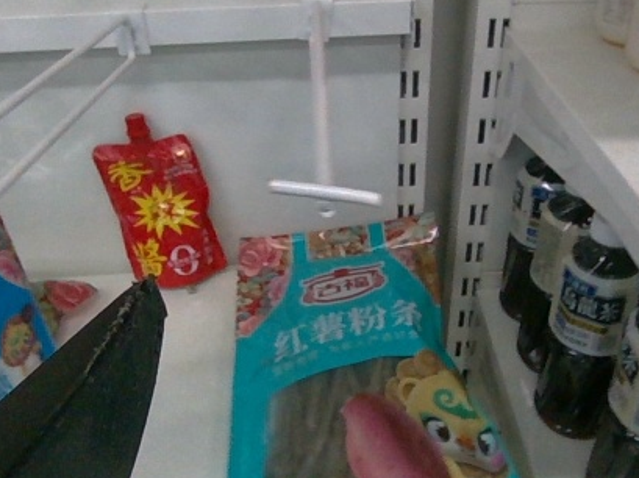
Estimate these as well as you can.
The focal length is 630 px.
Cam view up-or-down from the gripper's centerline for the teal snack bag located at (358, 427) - Down
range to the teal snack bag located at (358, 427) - 42.2 cm
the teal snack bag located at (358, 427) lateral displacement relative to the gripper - 0.7 cm left
